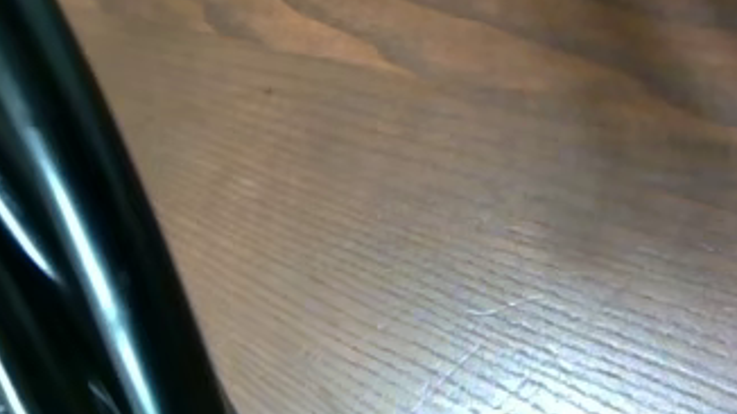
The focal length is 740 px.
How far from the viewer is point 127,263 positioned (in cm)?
6.0

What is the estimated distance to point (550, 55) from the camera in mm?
221

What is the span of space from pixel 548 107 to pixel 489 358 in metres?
0.075

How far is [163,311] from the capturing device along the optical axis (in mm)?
61

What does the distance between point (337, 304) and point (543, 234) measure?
7.6cm

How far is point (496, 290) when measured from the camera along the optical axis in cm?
22.7

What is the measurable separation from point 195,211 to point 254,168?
0.038 meters

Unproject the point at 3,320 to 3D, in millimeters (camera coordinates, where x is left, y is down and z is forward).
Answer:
(33, 10, 62)

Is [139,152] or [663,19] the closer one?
[663,19]

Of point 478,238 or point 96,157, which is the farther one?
point 478,238

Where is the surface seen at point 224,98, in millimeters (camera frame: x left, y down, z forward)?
(59, -44, 297)

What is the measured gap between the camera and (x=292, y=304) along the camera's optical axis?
0.272 metres

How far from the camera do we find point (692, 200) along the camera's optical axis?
7.85 inches

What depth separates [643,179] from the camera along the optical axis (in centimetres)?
20.6

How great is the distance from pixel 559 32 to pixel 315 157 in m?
0.092

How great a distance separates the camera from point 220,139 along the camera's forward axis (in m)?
0.298

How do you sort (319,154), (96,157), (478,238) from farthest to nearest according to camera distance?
(319,154), (478,238), (96,157)

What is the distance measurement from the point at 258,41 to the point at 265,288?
0.096 meters

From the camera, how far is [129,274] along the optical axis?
0.060 m

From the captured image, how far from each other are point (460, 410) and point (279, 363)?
7.5cm

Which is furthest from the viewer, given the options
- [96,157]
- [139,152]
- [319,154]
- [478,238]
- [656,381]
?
[139,152]

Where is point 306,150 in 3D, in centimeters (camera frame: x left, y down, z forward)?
(2.4, -2.1, 27.1)
